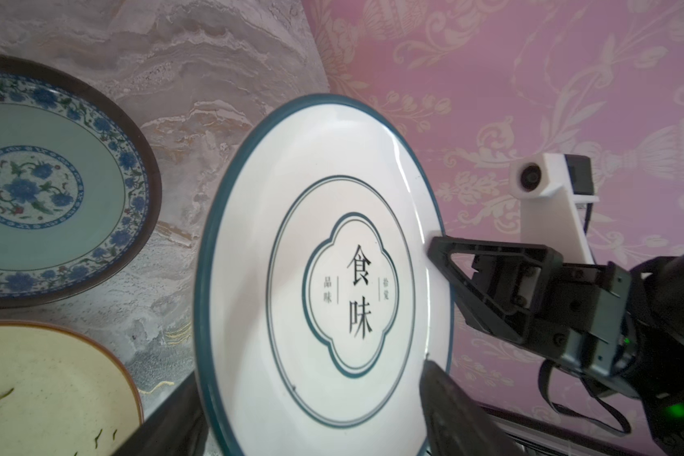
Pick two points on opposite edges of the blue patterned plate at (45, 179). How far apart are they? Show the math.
Physical size ≈ 15.2 cm
Opposite edges: (45, 66), (45, 302)
Apparent size = 302 - 66 = 236 px
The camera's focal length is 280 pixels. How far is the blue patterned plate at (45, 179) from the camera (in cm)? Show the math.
Distance = focal length × physical size / apparent size = 280 × 15.2 / 236 = 18.0 cm
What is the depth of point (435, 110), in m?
0.43
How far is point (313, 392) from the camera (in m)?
0.11
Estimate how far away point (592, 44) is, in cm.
31.1
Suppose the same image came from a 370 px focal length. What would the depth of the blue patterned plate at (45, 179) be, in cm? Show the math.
Distance = focal length × physical size / apparent size = 370 × 15.2 / 236 = 23.8 cm
